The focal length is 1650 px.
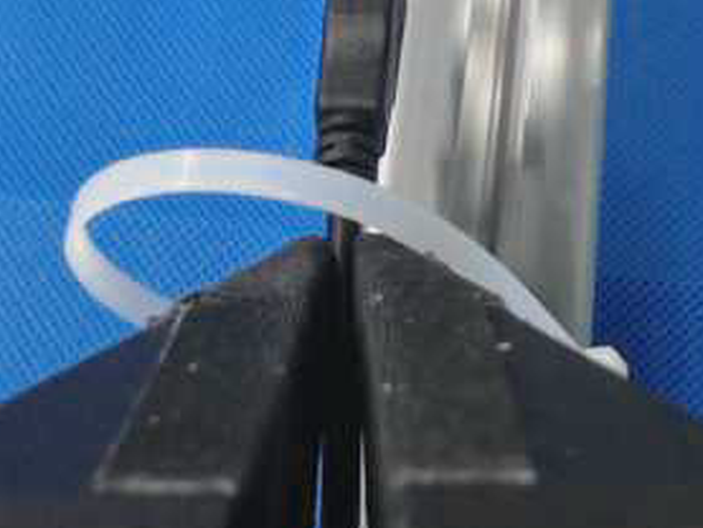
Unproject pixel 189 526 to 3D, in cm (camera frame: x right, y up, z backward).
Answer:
(-0.8, -1.2, -7.8)

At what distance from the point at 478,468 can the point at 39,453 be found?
0.077 ft

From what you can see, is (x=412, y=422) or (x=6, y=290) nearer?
(x=412, y=422)

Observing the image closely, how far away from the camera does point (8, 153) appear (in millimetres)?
249

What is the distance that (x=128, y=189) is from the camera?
0.520 feet

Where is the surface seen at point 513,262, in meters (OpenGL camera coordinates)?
(0.021, 0.000, -0.210)

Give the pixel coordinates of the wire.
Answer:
(359,36)

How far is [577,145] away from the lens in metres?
0.21

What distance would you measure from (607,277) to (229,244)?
2.18 inches

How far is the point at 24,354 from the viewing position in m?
0.23

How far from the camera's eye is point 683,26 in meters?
0.26

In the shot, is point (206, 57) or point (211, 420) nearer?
point (211, 420)

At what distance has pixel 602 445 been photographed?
0.296ft

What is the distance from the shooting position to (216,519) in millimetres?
79

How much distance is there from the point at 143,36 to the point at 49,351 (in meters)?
0.06

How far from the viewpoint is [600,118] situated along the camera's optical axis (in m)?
0.22

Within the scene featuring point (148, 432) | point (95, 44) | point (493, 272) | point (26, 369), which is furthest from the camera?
point (95, 44)
